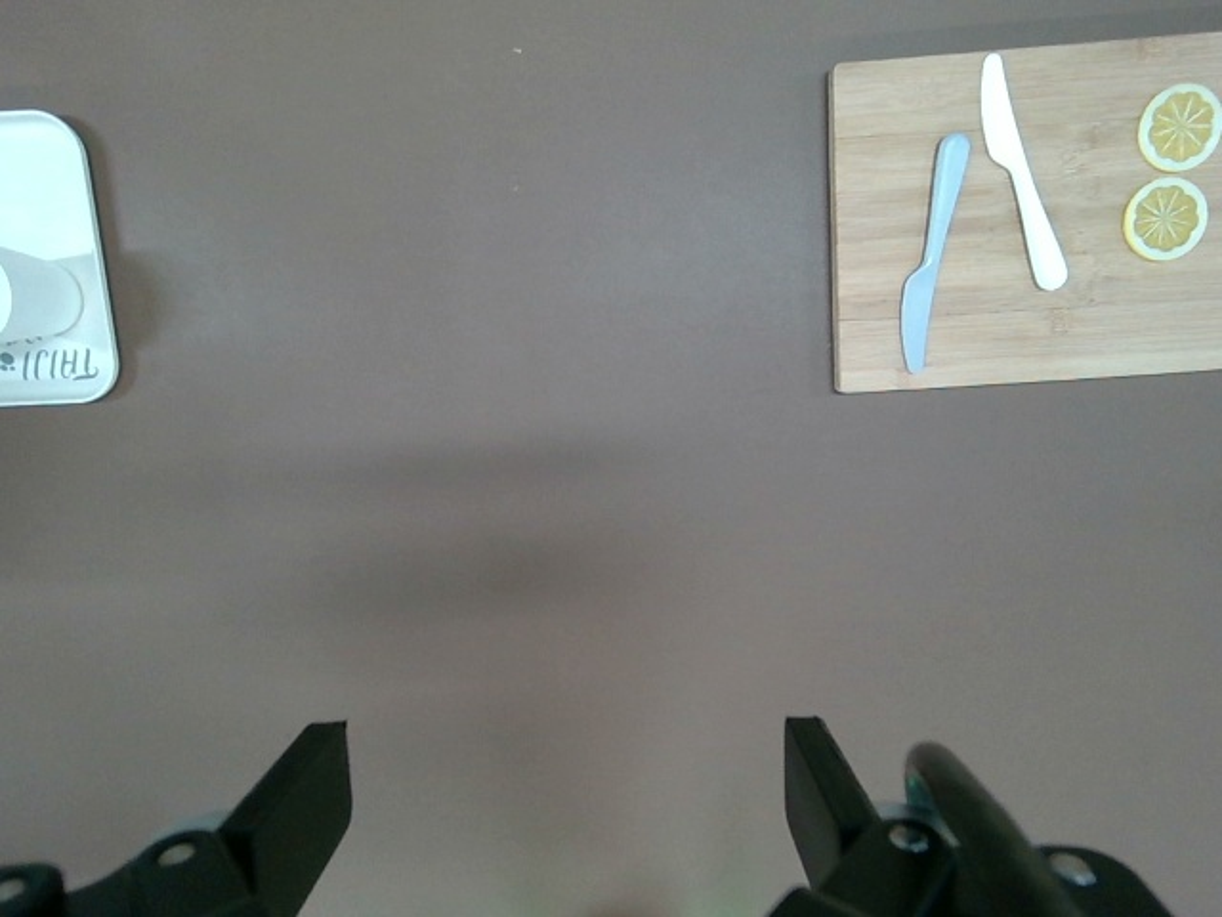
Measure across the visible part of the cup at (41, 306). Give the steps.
True size ≈ 5.9 cm
Opposite edges: (41, 260), (41, 337)
Apparent size = 337 − 260 = 77 px
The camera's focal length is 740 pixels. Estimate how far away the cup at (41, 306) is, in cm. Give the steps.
Depth = focal length × true size / apparent size = 740 × 5.9 / 77 = 56.7 cm
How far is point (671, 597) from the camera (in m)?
0.612
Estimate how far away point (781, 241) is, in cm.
56.4
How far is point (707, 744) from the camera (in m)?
0.632
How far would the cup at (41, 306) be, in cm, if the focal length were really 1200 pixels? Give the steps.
Depth = focal length × true size / apparent size = 1200 × 5.9 / 77 = 91.9 cm
